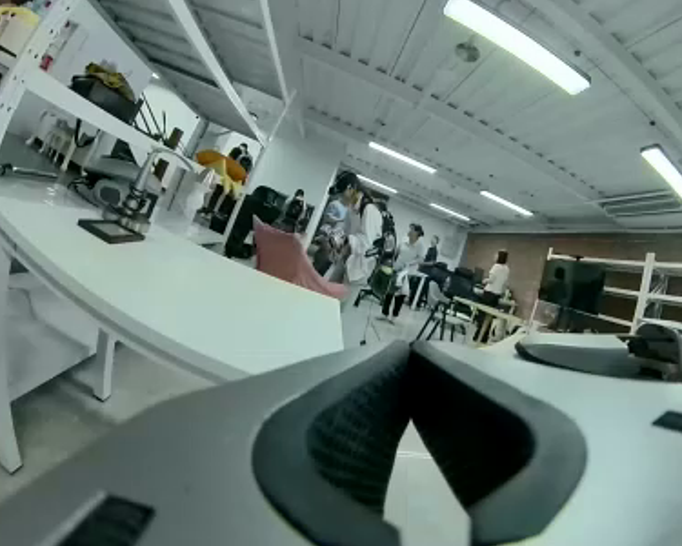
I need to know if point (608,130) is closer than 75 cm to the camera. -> nope
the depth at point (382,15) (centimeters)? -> 163.5 cm
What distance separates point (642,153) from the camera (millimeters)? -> 1302 mm
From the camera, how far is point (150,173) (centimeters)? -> 123.6 cm
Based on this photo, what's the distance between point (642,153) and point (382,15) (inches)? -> 103.7 in
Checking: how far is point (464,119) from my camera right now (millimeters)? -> 2557 mm
